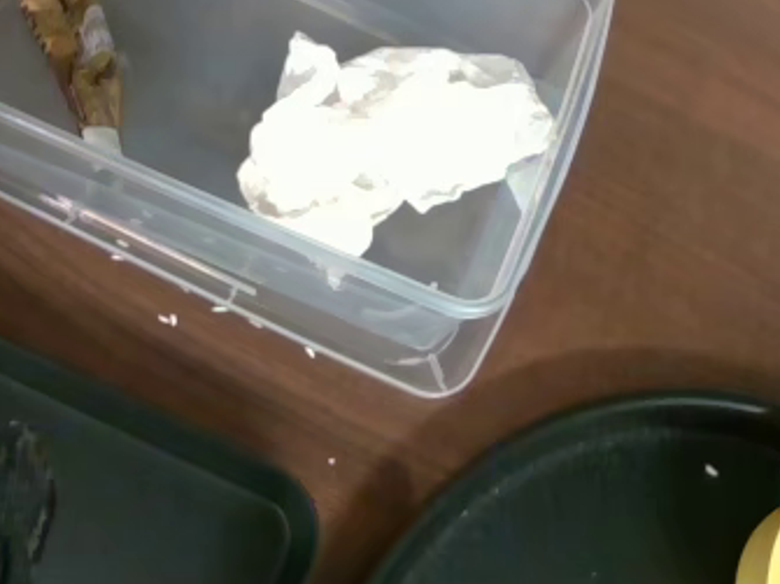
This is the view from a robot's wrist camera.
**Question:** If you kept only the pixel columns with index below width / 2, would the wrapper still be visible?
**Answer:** yes

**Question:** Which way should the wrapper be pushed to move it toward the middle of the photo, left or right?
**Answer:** right

